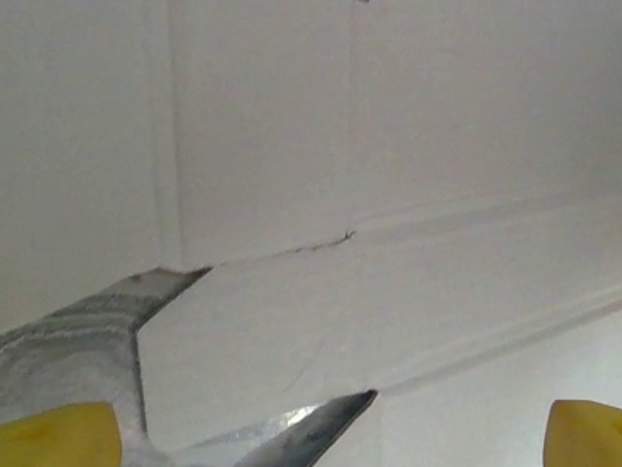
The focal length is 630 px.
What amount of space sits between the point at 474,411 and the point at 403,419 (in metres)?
0.026

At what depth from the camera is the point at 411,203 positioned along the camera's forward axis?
0.151 metres

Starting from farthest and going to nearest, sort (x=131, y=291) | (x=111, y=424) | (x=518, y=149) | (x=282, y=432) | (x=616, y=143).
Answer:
(x=616, y=143) > (x=518, y=149) > (x=282, y=432) > (x=131, y=291) > (x=111, y=424)

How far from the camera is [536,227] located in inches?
6.99

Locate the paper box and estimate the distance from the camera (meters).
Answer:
[522, 58], 0.162 meters

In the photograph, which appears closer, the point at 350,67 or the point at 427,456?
the point at 350,67

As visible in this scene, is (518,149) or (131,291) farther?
(518,149)

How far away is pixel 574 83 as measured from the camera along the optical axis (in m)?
0.175

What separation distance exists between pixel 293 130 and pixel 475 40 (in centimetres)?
5.6

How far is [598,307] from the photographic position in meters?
0.201

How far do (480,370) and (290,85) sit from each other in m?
0.098

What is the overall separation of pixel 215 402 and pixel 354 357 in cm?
3.5

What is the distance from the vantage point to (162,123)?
115mm

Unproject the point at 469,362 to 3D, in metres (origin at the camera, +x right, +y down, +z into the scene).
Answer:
(0.043, 0.035, 0.173)

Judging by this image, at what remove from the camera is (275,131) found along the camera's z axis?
0.128 m

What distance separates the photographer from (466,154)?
0.517 ft

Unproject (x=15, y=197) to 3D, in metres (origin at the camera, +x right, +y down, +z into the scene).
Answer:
(-0.048, -0.006, 0.103)

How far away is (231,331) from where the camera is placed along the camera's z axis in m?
0.131
